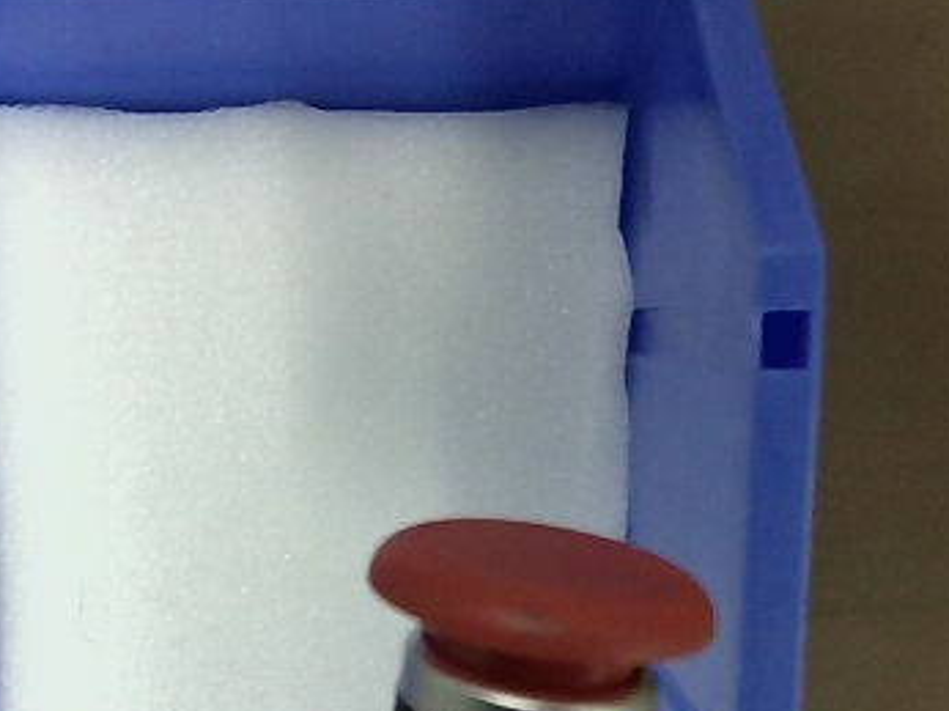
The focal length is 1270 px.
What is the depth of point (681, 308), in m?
0.277
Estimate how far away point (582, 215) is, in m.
0.326
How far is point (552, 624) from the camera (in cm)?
13.0
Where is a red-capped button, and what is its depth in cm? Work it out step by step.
Position in the image: (525, 605)
Opposite edges: (371, 582), (712, 639)
Span in the image = √((712 − 371)² + (639 − 582)²) = 346 px
Actual span ≈ 3.7 cm
Distance from the camera = focal length × actual span ÷ span in the image = 1270 × 3.7 ÷ 346 = 13.6 cm
